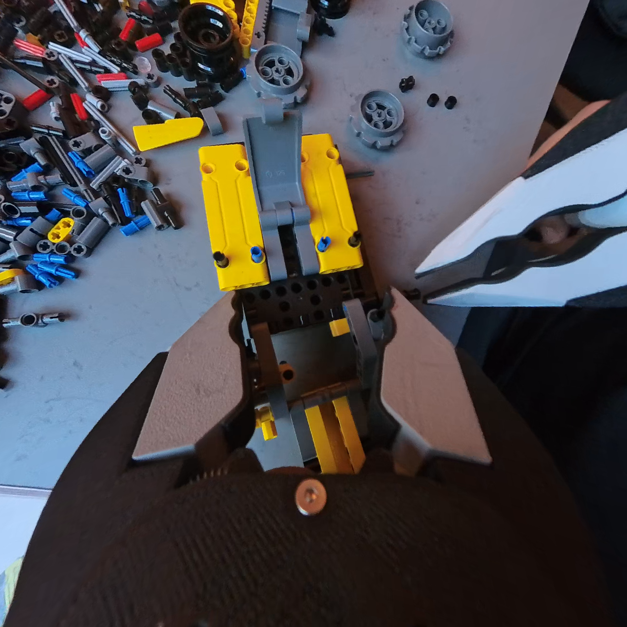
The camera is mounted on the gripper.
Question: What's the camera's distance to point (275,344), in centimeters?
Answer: Approx. 15.3 cm

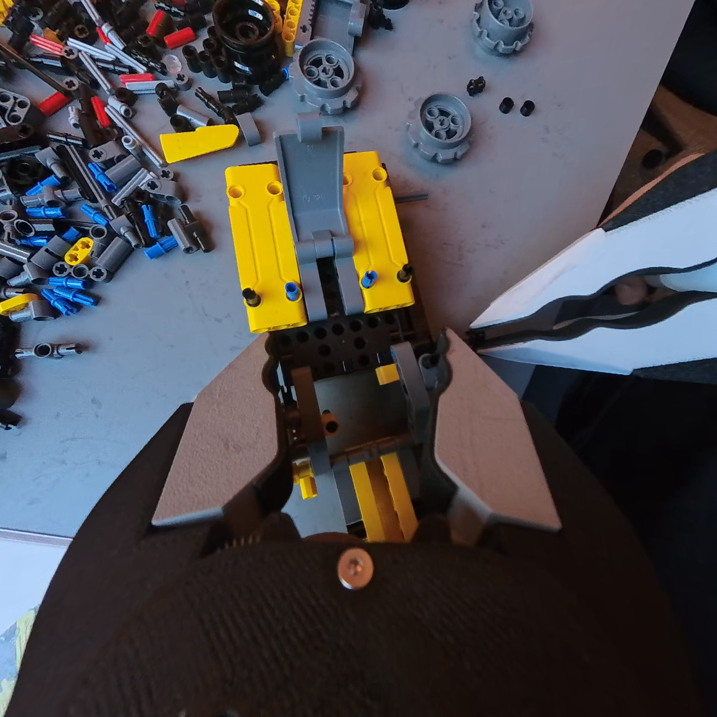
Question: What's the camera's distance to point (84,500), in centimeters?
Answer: Approx. 13.7 cm

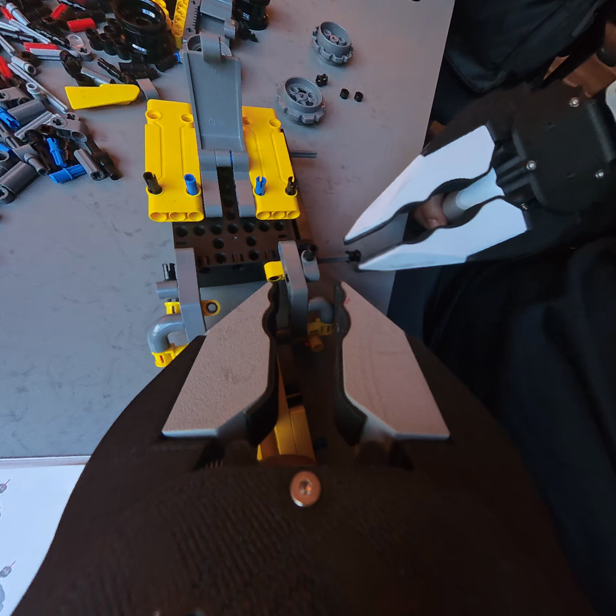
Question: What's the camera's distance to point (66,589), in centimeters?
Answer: Approx. 3.9 cm

